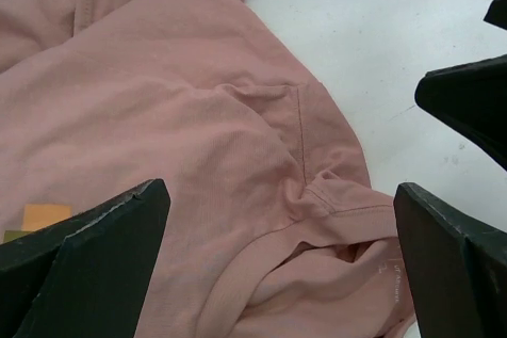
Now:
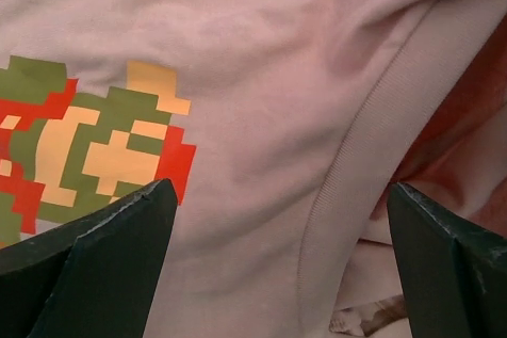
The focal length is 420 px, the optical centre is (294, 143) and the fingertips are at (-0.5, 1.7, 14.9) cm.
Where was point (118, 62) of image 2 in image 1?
[16, 208]
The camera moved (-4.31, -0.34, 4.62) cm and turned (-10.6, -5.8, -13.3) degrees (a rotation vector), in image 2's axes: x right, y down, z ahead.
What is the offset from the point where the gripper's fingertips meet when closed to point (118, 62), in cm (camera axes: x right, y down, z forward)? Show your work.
Same point in image 1: (16, 208)
Lens distortion: small
With the camera's turn undone = (16, 208) rotated by (10.6, 5.8, 13.3) degrees = (74, 72)
Disparity in x = 74 − 118 = -44 px
Pixels from centre = 74 − 294 = -220 px
Depth = (focal length × move right − pixels from centre × move ahead) / disparity = (420 × (-4.31) − (-220) × 4.62) / (-44) = (-1810.2 − (-1016.4)) / (-44) = -793.8 / (-44) = 18.0 cm
Right of the camera = (x − centre x) × depth / focal length = (118 − 294) × 18.0 / 420 = -7.5 cm
Down from the camera = (y − centre y) × depth / focal length = (62 − 143) × 18.0 / 420 = -3.5 cm
Offset = (right, down, depth) − fingertips = (-7.5, -3.5, 18.0) − (-0.5, 1.7, 14.9) = (-7.0, -5.2, 3.1) cm
Is that point where the fingertips would close? no
